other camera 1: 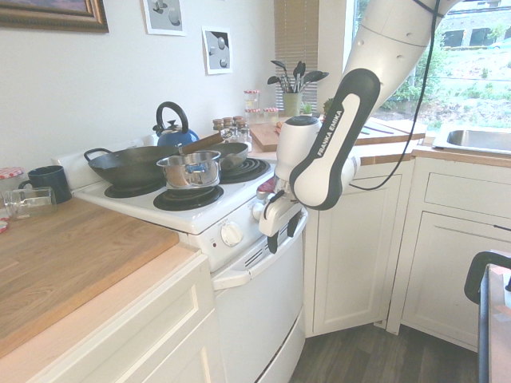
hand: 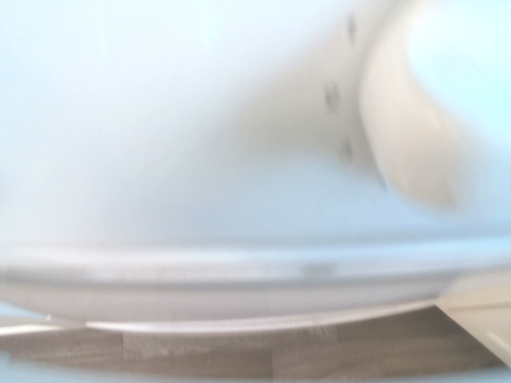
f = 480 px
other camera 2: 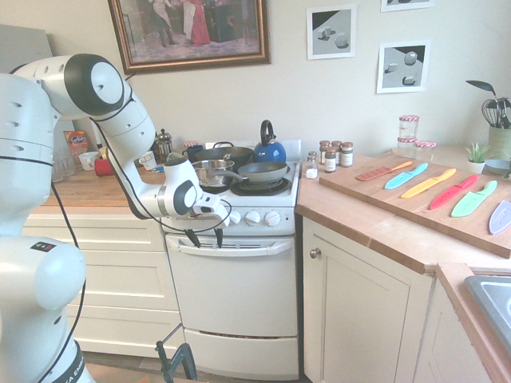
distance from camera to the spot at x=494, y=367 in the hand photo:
974 mm
